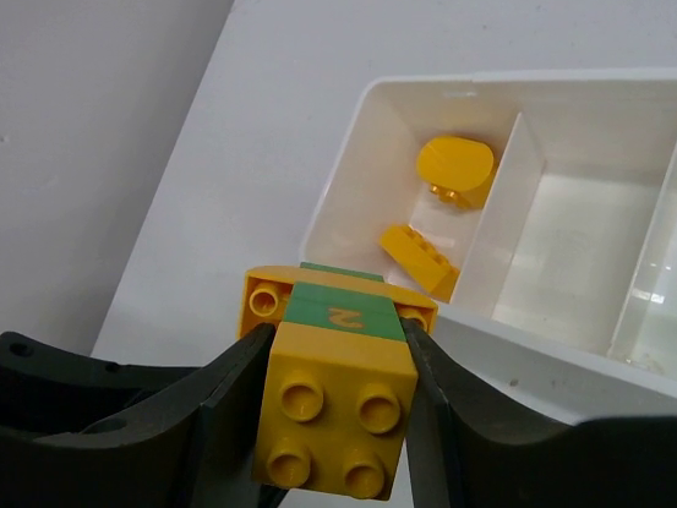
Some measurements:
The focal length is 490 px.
Please tell me the depth of the yellow block at <329, 414> as seen from the camera. Measure in cm.
10.0

is the spot at <512, 206> nearer to camera compared to the spot at <353, 442>
Yes or no?
no

What's the straight distance from the yellow block at <329, 414> over to the spot at <353, 442>? Measure in cm.
0.8

Tell me the distance between the camera and the spot at <356, 61>. Measure in cm.
49.6

Ranking the spot at <164, 47> and the spot at <197, 489> by distance from the camera, which comes out farther?
spot at <164, 47>

I need the actual distance from the spot at <512, 206> to the spot at <356, 61>, not the on-screen one. Measure in cm.
26.9

Distance of the spot at <536, 220> from the lens? Measure in cm.
32.3

